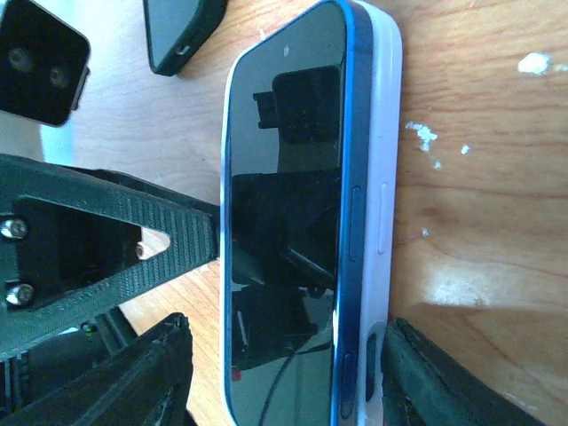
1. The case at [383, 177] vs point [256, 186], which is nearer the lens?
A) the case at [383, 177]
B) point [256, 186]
A)
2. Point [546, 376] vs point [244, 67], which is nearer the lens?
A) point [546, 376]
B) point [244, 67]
A)
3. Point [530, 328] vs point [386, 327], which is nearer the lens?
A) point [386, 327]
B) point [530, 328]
B)
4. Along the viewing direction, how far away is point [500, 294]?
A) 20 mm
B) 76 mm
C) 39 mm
B)
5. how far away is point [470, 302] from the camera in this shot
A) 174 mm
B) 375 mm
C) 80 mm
C)
